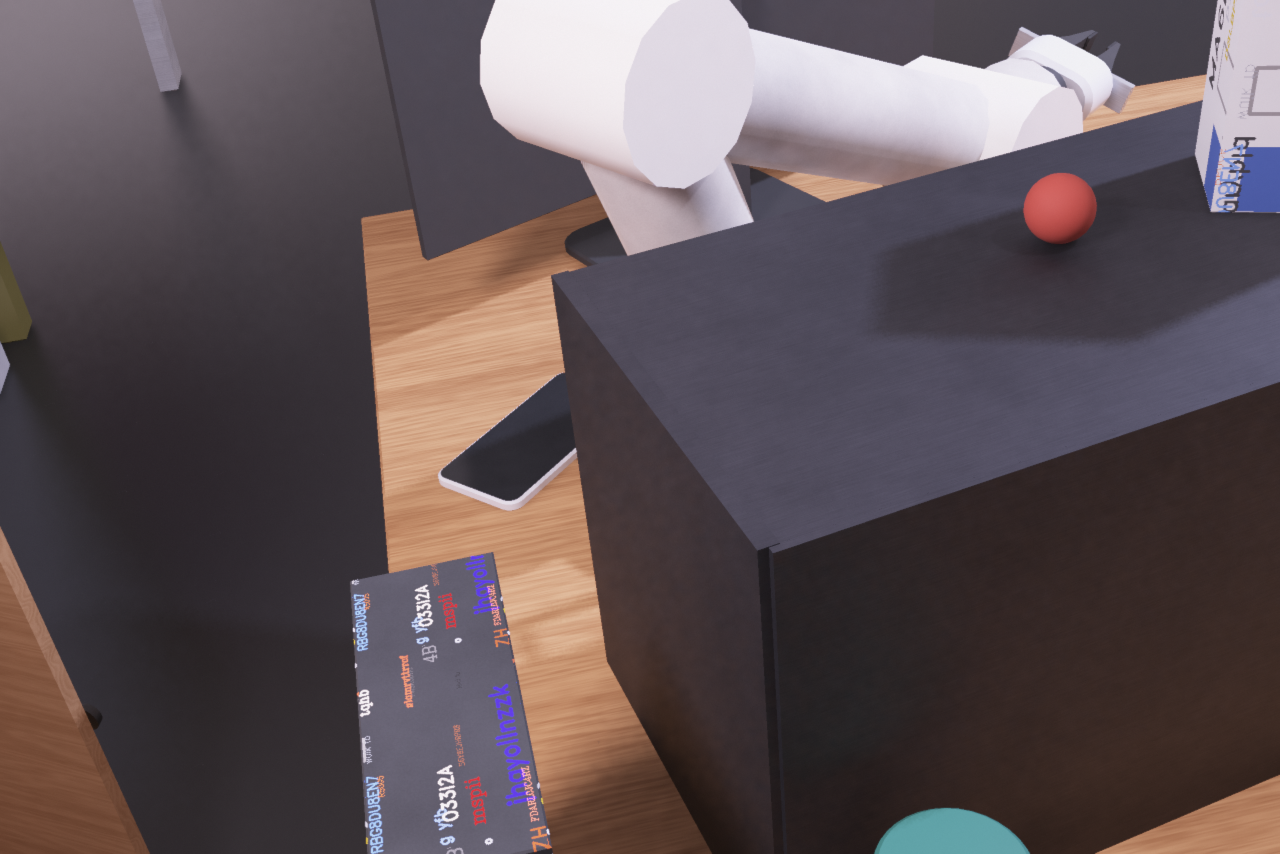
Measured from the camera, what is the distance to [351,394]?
2.57 m

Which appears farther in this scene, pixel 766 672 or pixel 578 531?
pixel 578 531

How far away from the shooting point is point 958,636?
0.56 m

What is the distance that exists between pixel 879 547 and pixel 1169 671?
20.1 cm

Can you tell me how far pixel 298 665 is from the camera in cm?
199.5

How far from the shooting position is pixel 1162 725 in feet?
2.15

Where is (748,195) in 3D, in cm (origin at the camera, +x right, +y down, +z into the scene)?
(9.5, -20.2, 122.3)

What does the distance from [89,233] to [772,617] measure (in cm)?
305.4

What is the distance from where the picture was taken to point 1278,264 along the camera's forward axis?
63.0 centimetres

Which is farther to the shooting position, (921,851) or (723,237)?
(723,237)

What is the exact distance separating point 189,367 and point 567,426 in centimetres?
186.6

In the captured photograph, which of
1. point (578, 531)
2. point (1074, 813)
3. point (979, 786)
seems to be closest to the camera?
point (979, 786)

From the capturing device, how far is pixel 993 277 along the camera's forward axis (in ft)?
2.11

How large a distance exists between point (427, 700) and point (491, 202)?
2.102 feet

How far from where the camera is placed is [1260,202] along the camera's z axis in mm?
666

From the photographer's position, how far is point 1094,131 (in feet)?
2.49

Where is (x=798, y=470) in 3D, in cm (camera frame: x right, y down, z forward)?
(6.1, 1.7, 53.9)

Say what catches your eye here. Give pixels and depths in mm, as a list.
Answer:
- phone [518,451]: 1003 mm
